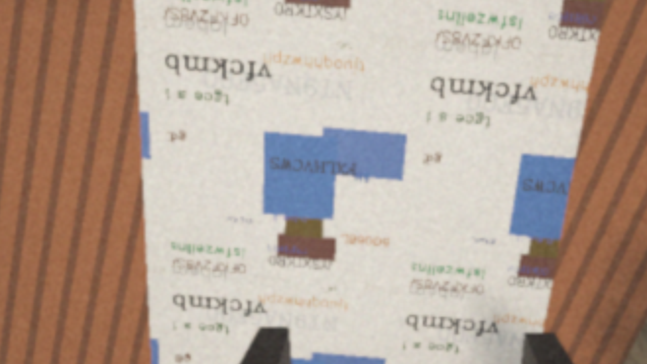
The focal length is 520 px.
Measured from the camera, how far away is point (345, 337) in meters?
0.283

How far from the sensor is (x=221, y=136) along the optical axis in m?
0.261

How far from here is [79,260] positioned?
29.2 centimetres

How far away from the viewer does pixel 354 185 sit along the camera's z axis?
0.259m

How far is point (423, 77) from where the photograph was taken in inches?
9.41

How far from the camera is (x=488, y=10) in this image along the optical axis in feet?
0.744

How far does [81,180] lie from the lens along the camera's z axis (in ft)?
0.913

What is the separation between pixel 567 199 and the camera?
245 millimetres
